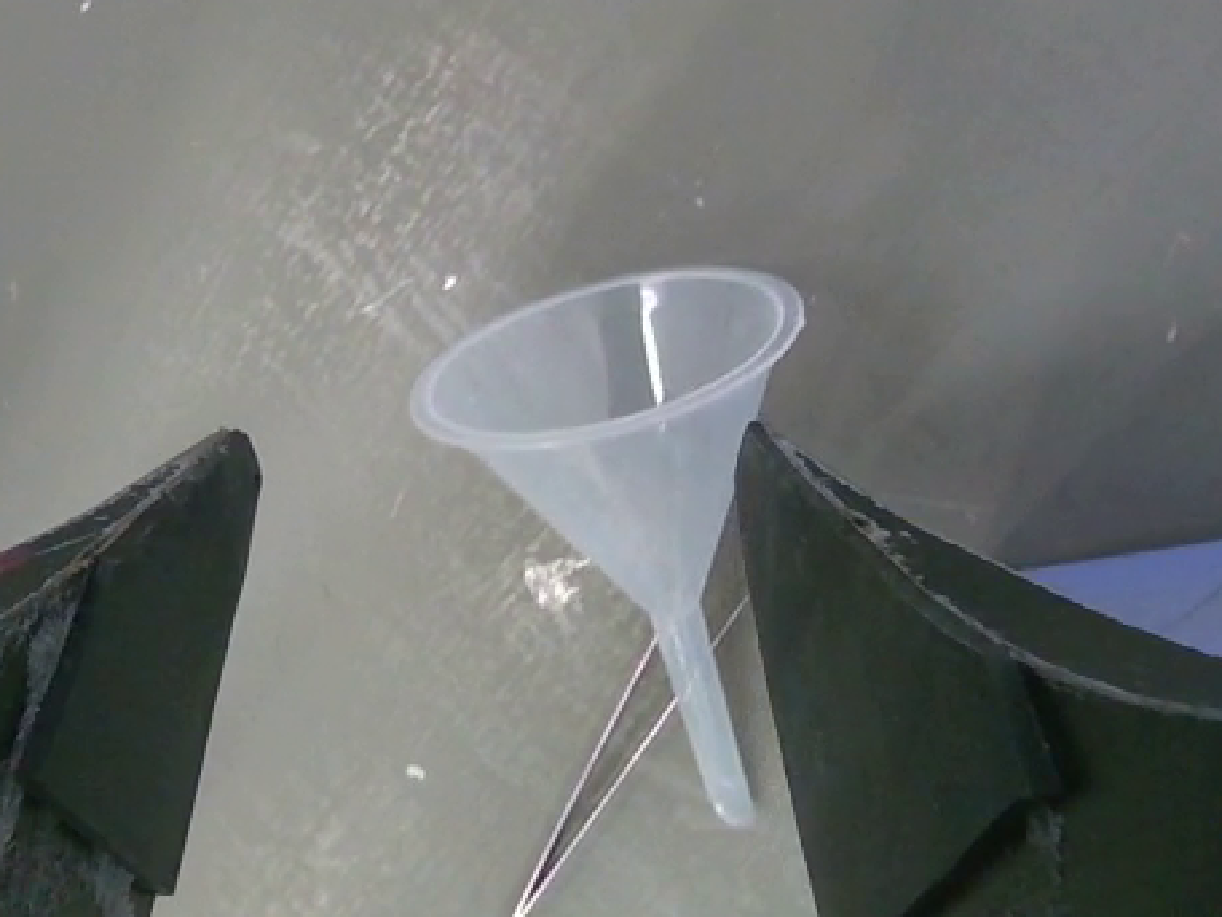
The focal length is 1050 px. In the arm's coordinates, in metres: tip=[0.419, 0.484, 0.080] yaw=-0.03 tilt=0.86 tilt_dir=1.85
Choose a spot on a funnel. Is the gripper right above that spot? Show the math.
Funnel: at (639, 483)
Going straight down, the gripper lands at: (539, 431)
Offset right in the image ≈ 0.016 m
Offset up in the image ≈ -0.008 m
Image right, in the arm's axes = (cos(yaw), sin(yaw)) = (cos(-0.03), sin(-0.03)) = (1.000, -0.030)
Image up, in the arm's axes = (-sin(yaw), cos(yaw)) = (0.030, 1.000)
Move = offset right × image right + offset up × image up = 0.016 × (1.000, -0.030) + (-0.008) × (0.030, 1.000) = (0.016, -0.008) m
Target = tip + move = (0.419, 0.484) + (0.016, -0.008) = (0.435, 0.476) m
Distance to move = √(0.016² + (-0.008)²) = 0.018 m
Lined up (within 0.02 m)? 0.018 < 0.02, so yes
